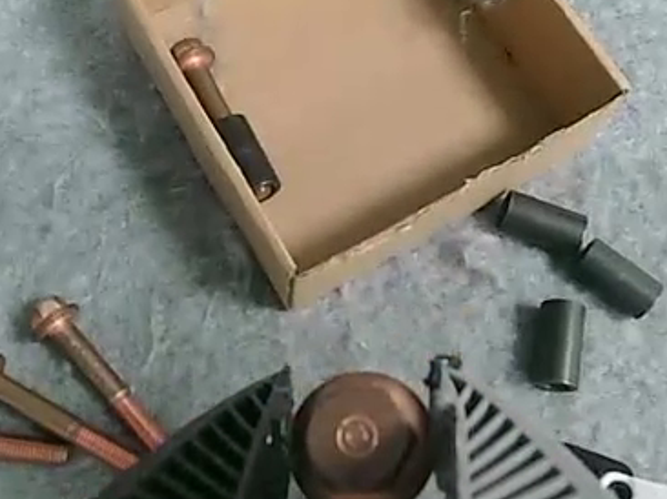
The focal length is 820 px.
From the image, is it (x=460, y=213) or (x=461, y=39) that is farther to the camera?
(x=461, y=39)

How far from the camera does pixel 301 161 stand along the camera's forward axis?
1.156 ft

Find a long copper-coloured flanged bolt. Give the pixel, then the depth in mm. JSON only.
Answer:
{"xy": [361, 447], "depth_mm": 122}

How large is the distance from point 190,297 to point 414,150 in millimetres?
115

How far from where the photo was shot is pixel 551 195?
356 mm

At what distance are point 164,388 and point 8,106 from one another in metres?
0.141

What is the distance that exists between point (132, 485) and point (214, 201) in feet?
0.820

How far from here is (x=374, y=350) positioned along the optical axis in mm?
328

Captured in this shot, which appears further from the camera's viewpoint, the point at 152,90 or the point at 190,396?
the point at 152,90

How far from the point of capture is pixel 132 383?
0.318 meters

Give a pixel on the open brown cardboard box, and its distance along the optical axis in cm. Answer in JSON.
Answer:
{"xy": [536, 28], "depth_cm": 34.7}

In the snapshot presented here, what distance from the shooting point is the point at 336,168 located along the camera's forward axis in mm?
352

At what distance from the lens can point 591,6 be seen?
39.2 centimetres

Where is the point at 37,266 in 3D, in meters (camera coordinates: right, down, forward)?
(-0.118, 0.007, 0.332)

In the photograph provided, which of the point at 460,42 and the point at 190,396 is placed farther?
the point at 460,42

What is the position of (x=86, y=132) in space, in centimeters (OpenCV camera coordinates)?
(-10.5, -5.0, 35.4)

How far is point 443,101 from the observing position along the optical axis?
1.200ft

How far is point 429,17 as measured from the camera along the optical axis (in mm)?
380

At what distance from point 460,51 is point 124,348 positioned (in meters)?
0.197
